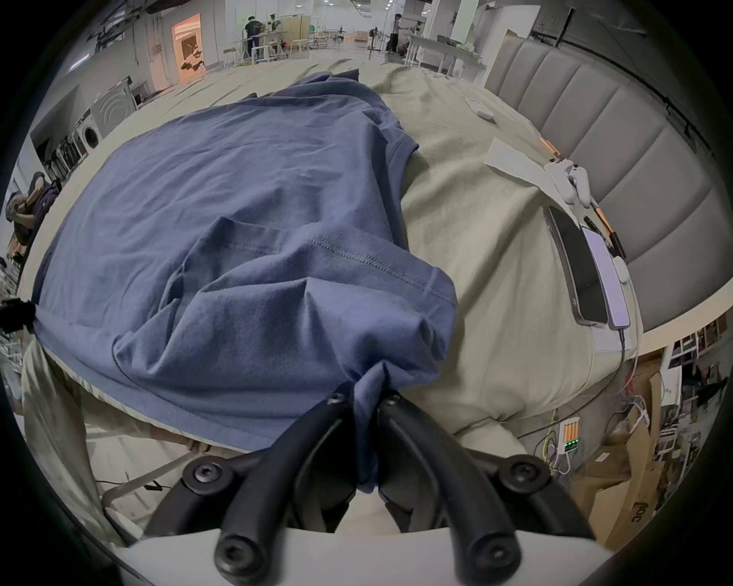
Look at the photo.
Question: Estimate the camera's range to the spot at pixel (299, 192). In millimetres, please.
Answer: 154 millimetres, roughly.

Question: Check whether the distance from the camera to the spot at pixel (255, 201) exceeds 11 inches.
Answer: No

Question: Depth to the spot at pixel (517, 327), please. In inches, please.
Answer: Roughly 5 inches from the viewpoint.

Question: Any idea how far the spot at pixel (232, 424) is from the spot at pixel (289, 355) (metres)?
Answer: My estimate is 0.06 metres.

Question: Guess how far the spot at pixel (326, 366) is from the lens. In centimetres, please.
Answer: Somewhere near 11 centimetres.

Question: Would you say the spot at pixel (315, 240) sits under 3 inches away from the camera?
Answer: No

